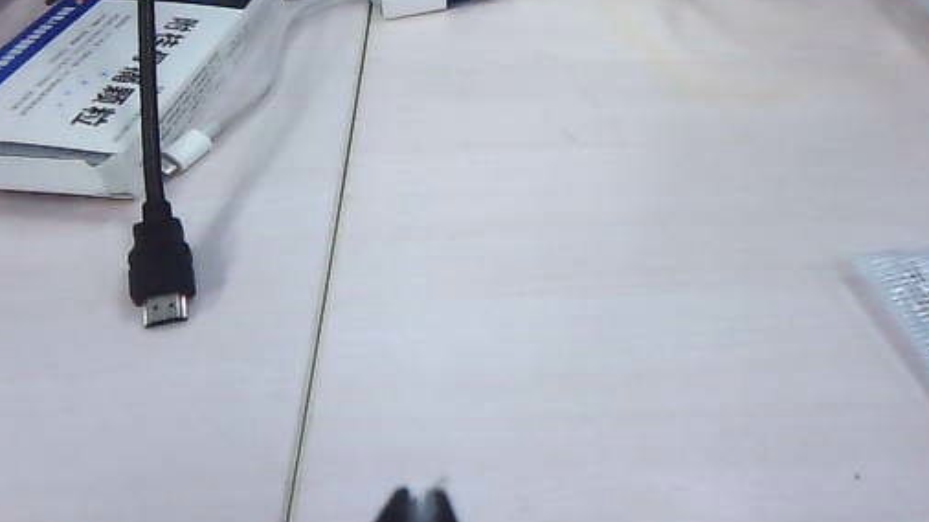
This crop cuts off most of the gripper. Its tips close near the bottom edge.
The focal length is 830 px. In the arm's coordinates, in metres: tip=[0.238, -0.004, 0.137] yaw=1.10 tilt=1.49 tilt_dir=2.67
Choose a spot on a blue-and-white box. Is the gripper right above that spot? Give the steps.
Blue-and-white box: pixel (101, 79)
Spot straight below the gripper: below the image
Offset right in the image: about -0.164 m
Offset up in the image: about 0.262 m
Image right, in the arm's axes = (cos(yaw), sin(yaw)) = (cos(1.10), sin(1.10)) = (0.454, 0.891)
Image up, in the arm's axes = (-sin(yaw), cos(yaw)) = (-0.891, 0.454)
Move = offset right * image right + offset up * image up = -0.164 * (0.454, 0.891) + 0.262 * (-0.891, 0.454) = (-0.308, -0.027) m
Target = tip + move = (0.238, -0.004) + (-0.308, -0.027) = (-0.070, -0.031) m
Distance to move = sqrt((-0.308)^2 + (-0.027)^2) = 0.309 m
Lined up (within 0.02 m)? 0.309 >= 0.02, so no
